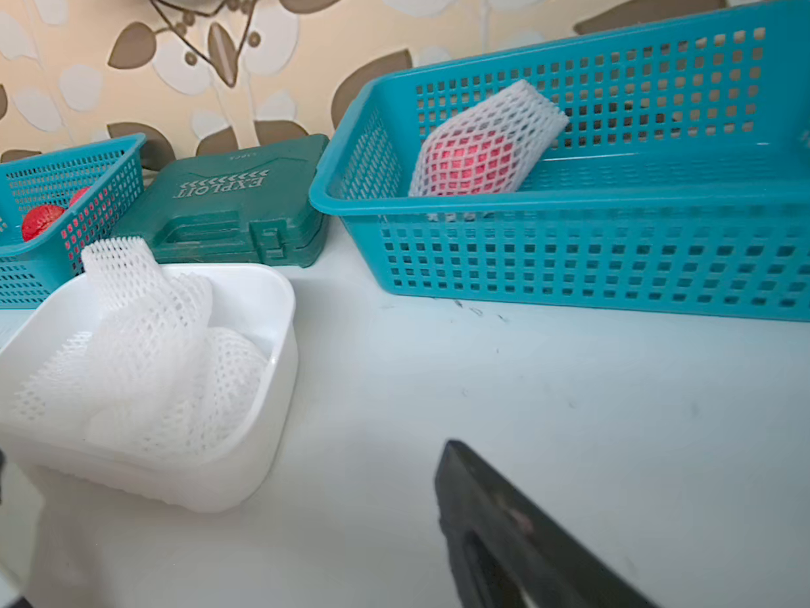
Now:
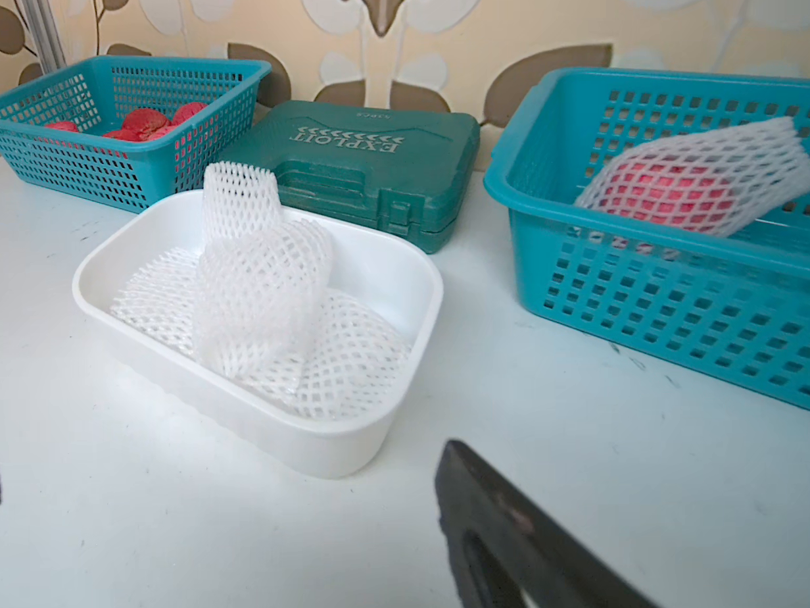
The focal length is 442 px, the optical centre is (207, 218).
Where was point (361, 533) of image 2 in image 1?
[266, 553]
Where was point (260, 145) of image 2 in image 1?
[148, 210]
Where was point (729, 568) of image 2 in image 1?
[557, 468]
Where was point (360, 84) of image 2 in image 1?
[229, 131]
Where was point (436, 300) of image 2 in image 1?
[290, 312]
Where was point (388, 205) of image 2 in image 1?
[260, 234]
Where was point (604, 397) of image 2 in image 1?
[454, 351]
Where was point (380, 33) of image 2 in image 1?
[230, 84]
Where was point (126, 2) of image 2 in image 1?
[5, 111]
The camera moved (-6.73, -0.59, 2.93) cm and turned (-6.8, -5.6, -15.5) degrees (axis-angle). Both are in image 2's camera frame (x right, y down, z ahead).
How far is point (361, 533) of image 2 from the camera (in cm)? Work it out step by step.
In image 1: (266, 553)
Lens distortion: small, but non-square pixels can throw off triangulation
Depth ~ 23.2 cm
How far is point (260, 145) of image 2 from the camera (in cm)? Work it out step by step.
In image 1: (148, 210)
Lens distortion: small
Without the rotation = (148, 210) rotated by (6.8, 5.6, 15.5) degrees = (202, 148)
Shift in x = 202 - 260 = -58 px
Pixels from centre = 202 - 207 = -5 px
Depth = (focal length * move right - pixels from centre * move ahead) / shift = (442 * (-6.73) - (-5) * 2.93) / (-58) = (-2974.66 - (-14.65)) / (-58) = -2960.01 / (-58) = 51.0 cm
